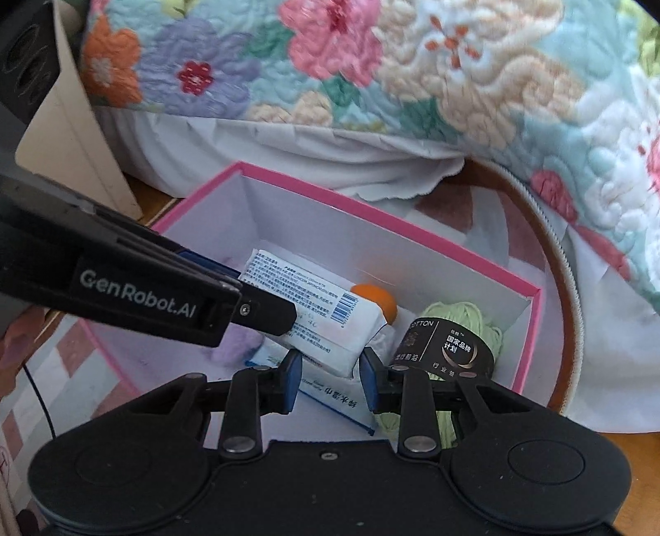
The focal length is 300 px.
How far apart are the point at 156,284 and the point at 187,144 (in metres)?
0.361

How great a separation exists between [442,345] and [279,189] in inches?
7.36

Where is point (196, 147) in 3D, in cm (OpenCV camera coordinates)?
(-17.1, -17.9, 34.2)

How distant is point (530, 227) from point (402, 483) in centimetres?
23.2

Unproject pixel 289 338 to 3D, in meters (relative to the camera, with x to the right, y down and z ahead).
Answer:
(-0.018, 0.024, 0.138)

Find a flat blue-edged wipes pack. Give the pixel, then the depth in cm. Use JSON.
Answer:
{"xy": [342, 402], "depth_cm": 22.9}

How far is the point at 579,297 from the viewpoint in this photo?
0.175 metres

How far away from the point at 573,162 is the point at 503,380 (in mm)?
145

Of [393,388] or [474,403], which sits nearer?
[474,403]

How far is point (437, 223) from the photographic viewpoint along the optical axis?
12.18 inches

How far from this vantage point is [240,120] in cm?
31.0

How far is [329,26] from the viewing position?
216 mm

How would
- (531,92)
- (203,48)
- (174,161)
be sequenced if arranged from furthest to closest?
1. (174,161)
2. (203,48)
3. (531,92)

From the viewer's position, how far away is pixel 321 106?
28.1 cm

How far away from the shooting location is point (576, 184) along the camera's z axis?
0.134 m

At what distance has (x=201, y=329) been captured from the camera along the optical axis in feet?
0.260

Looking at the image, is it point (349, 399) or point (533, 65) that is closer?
point (533, 65)

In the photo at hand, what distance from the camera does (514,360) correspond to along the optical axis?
0.169 metres

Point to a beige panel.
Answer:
(74, 124)
